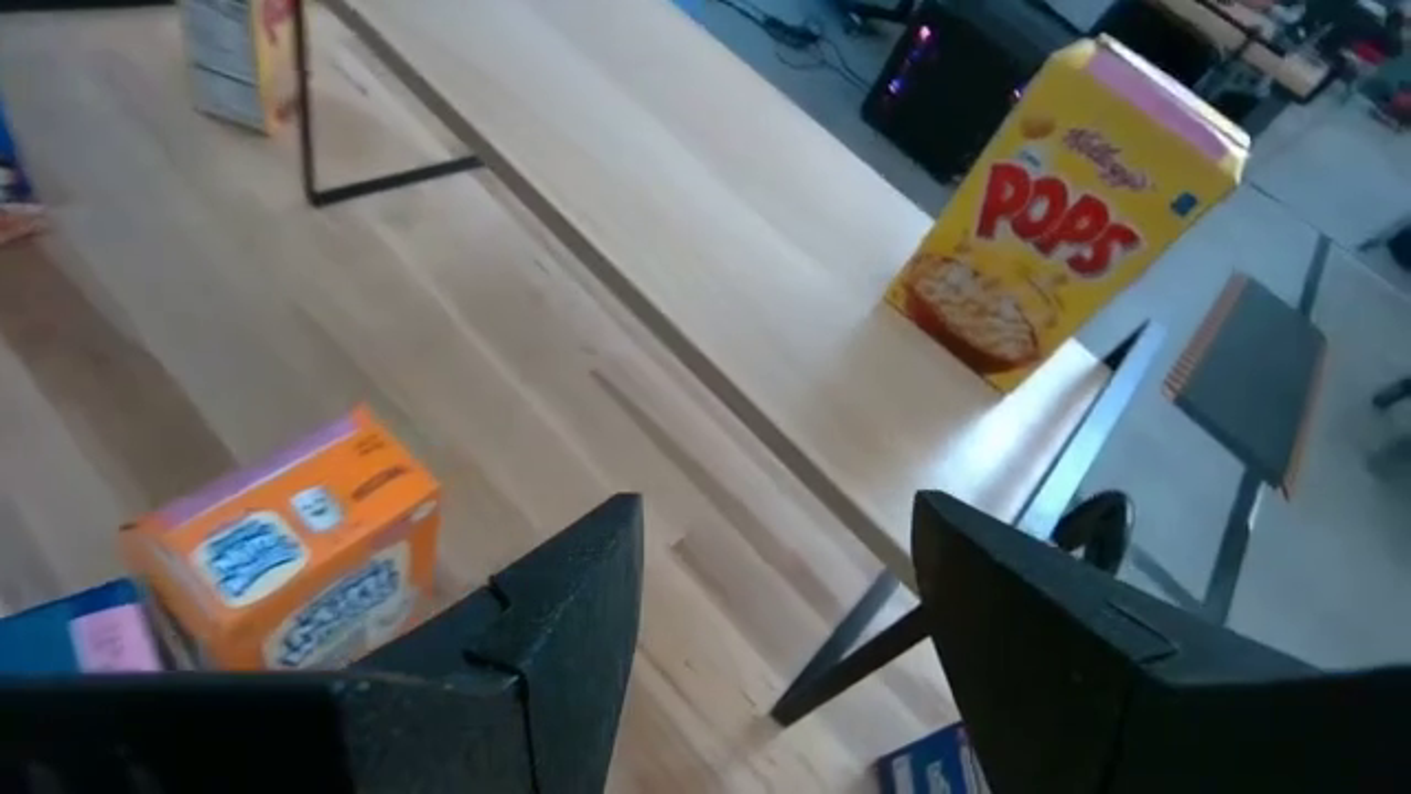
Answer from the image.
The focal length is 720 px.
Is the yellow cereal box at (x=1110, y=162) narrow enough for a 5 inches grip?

Yes

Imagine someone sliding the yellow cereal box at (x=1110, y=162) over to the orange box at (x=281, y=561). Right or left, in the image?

Left

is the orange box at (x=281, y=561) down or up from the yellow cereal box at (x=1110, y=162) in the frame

Down

